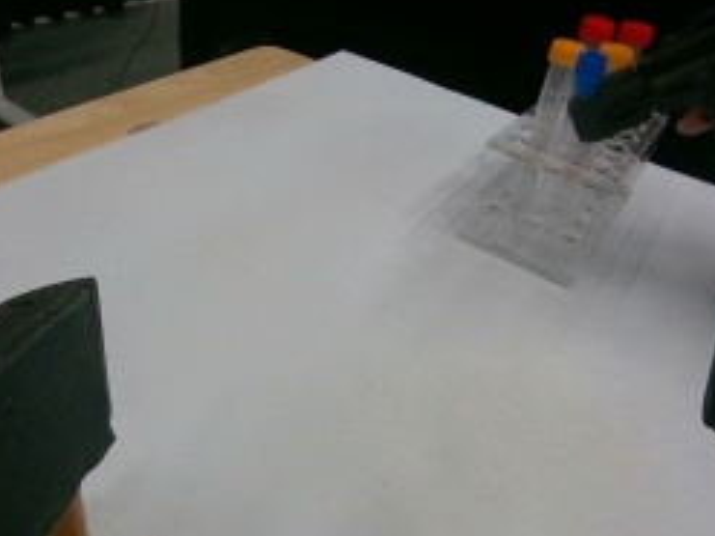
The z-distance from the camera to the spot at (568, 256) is 0.41 metres.
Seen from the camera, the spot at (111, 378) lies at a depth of 0.29 metres.
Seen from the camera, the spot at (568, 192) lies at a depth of 0.40 metres.
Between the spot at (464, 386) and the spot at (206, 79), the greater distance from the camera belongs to the spot at (206, 79).
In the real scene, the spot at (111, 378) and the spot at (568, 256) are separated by 0.29 metres, point to point.
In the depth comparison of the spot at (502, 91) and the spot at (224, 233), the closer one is the spot at (224, 233).
